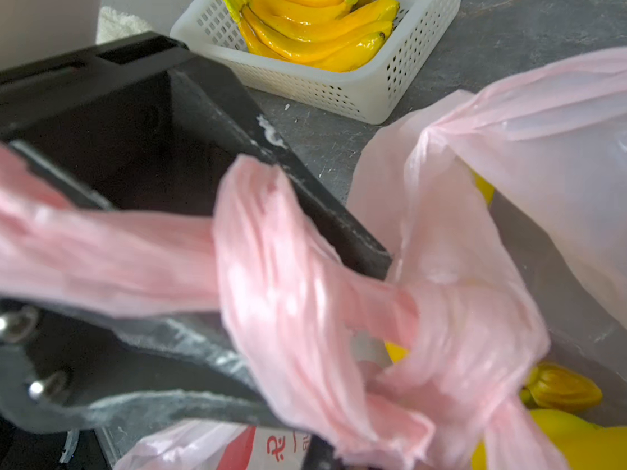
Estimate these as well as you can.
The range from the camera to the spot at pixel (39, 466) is 0.382 m.
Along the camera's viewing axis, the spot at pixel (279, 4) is 0.487 m out.
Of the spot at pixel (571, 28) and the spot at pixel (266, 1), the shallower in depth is the spot at pixel (571, 28).
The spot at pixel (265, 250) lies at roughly 0.064 m from the camera.
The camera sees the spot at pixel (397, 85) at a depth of 0.386 m.
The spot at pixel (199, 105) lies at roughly 0.096 m from the camera.
